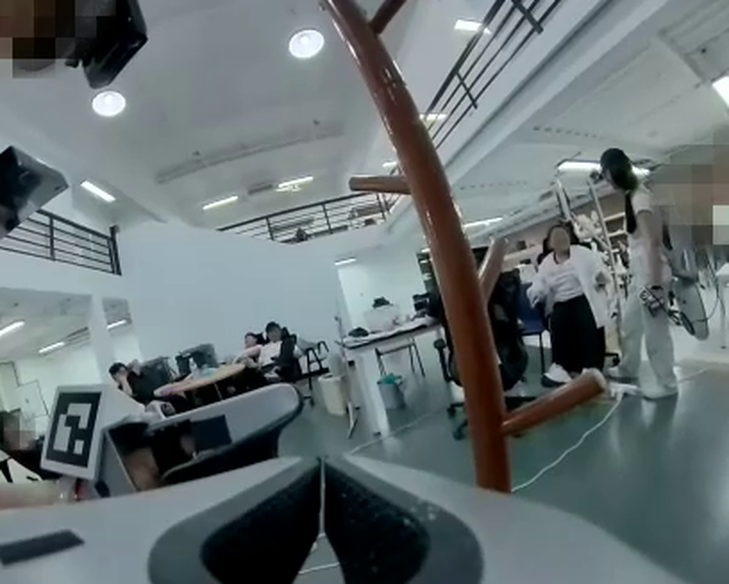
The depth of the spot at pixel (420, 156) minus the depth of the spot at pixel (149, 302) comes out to -4.0m.
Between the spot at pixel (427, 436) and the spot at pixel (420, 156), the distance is 2.1m.
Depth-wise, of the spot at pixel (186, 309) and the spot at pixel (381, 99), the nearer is the spot at pixel (381, 99).
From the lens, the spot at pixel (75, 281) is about 3.1m away.
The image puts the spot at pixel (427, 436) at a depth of 1.9m.
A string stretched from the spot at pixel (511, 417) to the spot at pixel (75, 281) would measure 5.8m.
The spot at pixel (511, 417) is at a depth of 0.2m.
